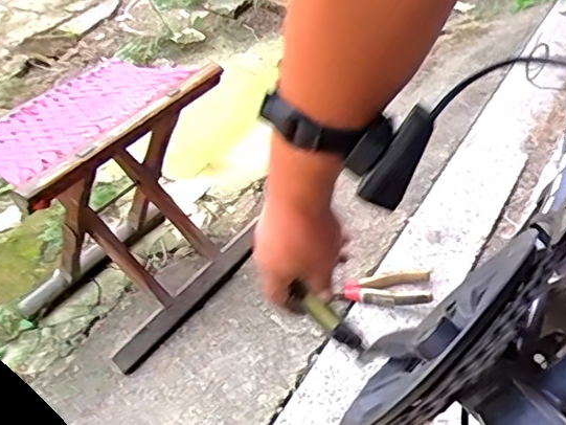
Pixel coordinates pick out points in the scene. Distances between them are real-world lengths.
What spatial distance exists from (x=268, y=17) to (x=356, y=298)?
1.10 meters

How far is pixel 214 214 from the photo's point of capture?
1.05 metres

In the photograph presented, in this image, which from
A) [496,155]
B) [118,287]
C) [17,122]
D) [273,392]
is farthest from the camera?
[496,155]

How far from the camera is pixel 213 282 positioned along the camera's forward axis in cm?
85.5

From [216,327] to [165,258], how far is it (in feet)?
0.69

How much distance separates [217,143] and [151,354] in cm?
73.1

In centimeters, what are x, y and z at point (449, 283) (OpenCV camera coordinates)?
(22.3, 9.5, 79.2)

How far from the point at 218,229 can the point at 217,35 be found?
809 mm

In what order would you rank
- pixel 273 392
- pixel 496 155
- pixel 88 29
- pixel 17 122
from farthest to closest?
pixel 88 29, pixel 496 155, pixel 17 122, pixel 273 392

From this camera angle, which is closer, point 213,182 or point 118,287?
point 118,287

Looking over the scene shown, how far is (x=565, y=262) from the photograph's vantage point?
313 millimetres

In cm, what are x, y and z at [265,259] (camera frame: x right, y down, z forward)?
(-1.4, 3.7, 47.0)

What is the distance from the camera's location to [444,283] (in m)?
0.79

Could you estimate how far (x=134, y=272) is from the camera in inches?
32.21

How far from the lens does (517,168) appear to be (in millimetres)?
1066

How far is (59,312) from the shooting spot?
2.964 feet

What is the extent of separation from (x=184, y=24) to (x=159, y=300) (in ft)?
3.41

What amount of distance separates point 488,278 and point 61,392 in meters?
0.57

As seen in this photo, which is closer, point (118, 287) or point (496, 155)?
point (118, 287)

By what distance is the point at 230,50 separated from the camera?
1573 mm

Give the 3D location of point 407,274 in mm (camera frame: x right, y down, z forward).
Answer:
(168, 84, 797)

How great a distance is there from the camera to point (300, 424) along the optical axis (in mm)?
654
